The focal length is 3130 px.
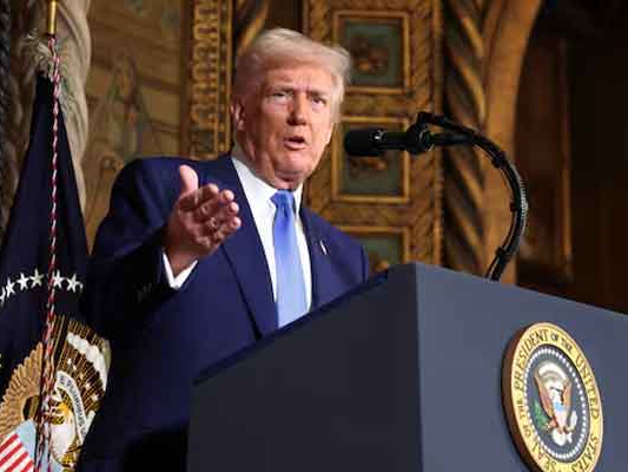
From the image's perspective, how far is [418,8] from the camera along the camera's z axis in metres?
12.8

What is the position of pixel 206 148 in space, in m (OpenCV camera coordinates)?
(-0.39, -0.32, 11.46)

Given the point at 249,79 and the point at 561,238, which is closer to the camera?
the point at 249,79

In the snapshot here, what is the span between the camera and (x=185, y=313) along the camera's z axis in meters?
5.86

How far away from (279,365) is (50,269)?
2592 millimetres

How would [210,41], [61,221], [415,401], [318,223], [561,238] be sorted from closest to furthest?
1. [415,401]
2. [318,223]
3. [61,221]
4. [210,41]
5. [561,238]

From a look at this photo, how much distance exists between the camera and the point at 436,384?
4.36 metres

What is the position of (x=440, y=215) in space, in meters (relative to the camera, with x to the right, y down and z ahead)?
(0.50, -0.08, 12.34)

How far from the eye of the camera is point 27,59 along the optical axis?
9556 mm

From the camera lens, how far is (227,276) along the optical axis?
6024 mm

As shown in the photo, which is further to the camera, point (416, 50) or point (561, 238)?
point (561, 238)

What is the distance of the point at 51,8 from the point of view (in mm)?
8376

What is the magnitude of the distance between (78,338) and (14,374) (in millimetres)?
342

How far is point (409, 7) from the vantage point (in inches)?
504

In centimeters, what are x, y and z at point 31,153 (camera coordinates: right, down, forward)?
(-74, -21, 820)

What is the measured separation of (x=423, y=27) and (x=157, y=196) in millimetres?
6546

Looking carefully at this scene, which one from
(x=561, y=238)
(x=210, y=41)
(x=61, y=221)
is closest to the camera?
(x=61, y=221)

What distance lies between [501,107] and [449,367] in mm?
8645

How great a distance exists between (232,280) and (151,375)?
1.08 ft

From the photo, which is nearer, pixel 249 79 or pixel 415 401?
pixel 415 401

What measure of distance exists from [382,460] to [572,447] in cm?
46

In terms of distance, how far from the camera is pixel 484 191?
1252 cm

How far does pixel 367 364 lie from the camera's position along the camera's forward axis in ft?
14.8
